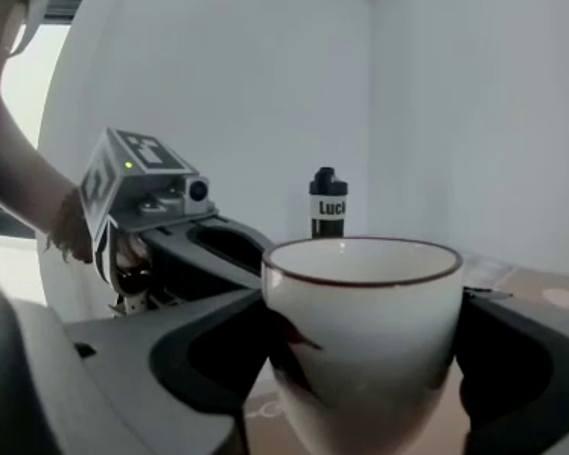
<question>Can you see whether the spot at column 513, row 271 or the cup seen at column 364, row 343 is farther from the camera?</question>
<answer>spot at column 513, row 271</answer>
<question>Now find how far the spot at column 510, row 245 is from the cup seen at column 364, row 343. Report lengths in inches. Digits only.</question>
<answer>21.8</answer>
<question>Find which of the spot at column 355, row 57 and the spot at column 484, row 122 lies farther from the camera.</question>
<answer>spot at column 355, row 57</answer>
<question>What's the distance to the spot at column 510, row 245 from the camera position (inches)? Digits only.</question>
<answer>13.9</answer>
